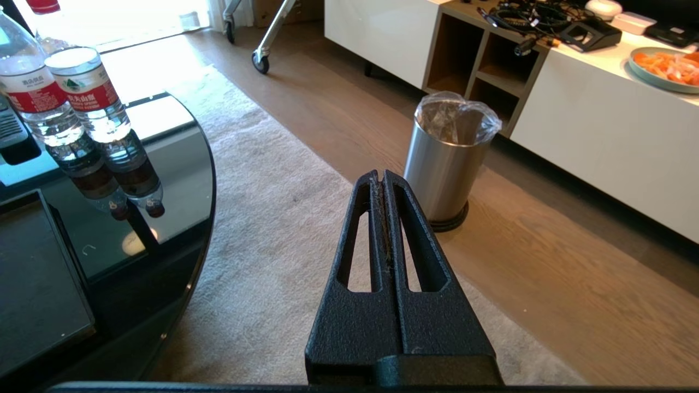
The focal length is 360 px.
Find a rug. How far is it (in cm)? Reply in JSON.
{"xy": [282, 192], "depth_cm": 109.9}
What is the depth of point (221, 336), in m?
0.799
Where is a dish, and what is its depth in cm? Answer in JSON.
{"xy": [661, 82], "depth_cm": 78.6}
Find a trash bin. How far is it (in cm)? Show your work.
Position in the image: (457, 126)
Endpoints: (409, 147), (476, 174)
Size in pixels = √((476 − 409)² + (174 − 147)²) = 72 px
Actual size ≈ 18.0 cm
Distance = focal length × actual size ÷ size in pixels = 360 × 18.0 ÷ 72 = 90.0 cm
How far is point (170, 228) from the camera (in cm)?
45.6
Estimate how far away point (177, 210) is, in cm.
47.5
